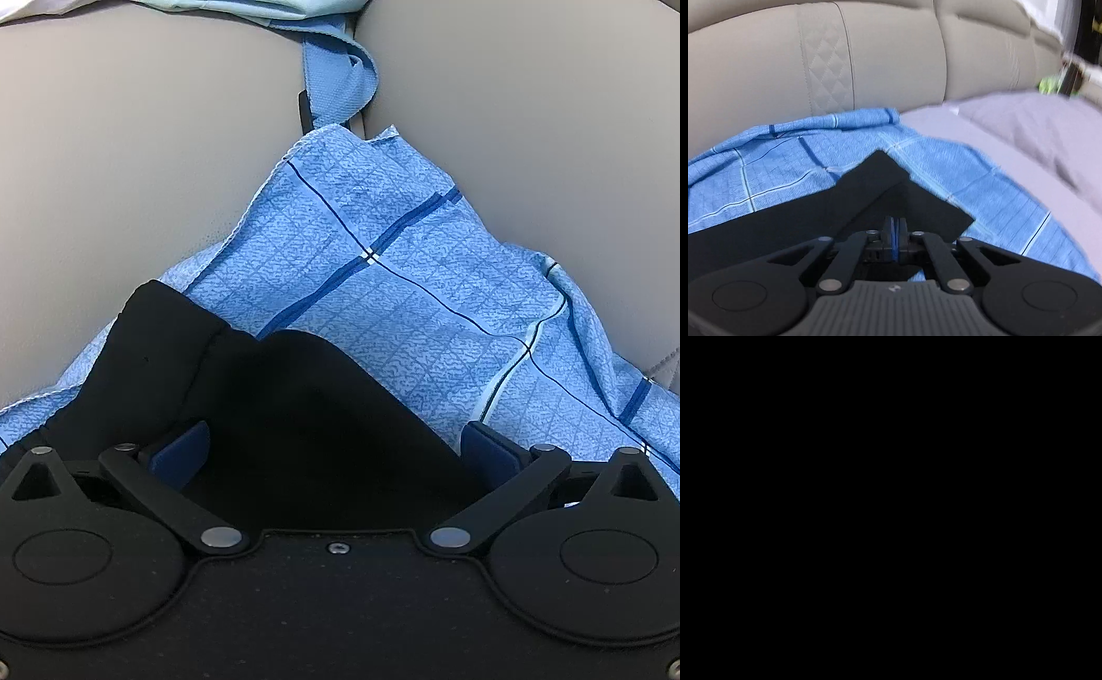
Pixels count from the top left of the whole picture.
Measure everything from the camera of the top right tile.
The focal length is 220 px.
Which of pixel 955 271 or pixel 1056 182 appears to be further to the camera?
pixel 1056 182

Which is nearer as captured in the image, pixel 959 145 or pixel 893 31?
pixel 959 145

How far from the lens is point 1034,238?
0.210m

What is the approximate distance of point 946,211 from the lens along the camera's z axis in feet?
0.730

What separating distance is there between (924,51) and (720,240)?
0.510 meters

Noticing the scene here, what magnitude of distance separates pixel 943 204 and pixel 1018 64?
0.800m

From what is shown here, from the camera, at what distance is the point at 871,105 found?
402 millimetres

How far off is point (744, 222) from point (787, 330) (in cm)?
20.2

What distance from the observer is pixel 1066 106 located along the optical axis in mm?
679

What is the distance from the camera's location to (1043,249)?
0.645ft

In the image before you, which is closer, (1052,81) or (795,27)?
(795,27)

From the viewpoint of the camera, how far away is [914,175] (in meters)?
0.270

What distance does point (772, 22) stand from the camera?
267 millimetres

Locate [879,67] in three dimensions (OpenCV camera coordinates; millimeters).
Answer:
(-29, -193, 388)

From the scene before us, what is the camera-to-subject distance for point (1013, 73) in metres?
0.696

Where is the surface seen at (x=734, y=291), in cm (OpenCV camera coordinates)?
(-4.6, 3.5, 4.2)

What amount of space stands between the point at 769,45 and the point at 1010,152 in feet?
1.578

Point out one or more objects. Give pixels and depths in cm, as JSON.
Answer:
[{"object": "pants", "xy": [786, 220], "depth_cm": 19.7}, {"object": "beige sofa", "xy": [751, 70], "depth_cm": 27.1}, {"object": "blue checked cloth", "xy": [751, 164], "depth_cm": 26.7}]
